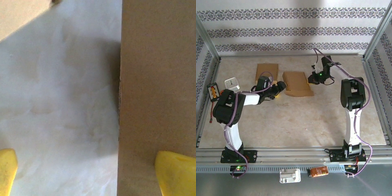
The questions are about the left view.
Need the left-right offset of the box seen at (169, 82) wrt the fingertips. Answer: Right: 4.4 centimeters
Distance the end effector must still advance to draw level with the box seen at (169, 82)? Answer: About 1.1 centimeters
